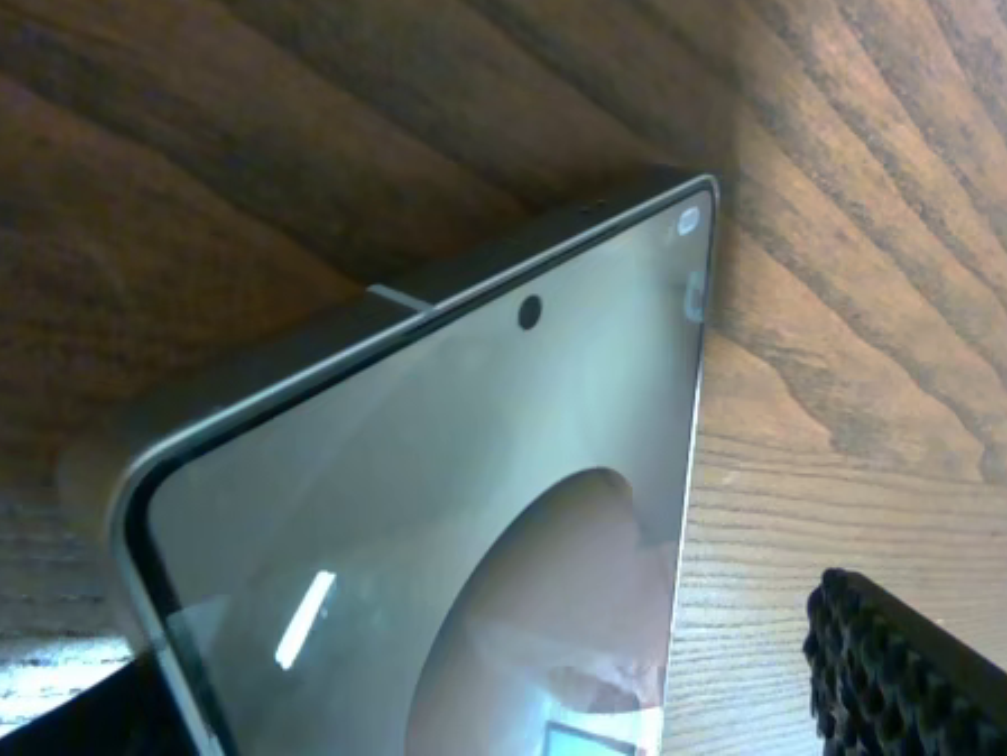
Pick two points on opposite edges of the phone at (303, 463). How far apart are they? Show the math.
True span ≈ 8.2 cm
Edges: (61, 465), (689, 461)
Span in pixels = √((689 − 61)² + (465 − 461)²) = 628 px
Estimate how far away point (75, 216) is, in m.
0.065
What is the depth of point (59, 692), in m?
0.083
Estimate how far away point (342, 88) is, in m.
0.072
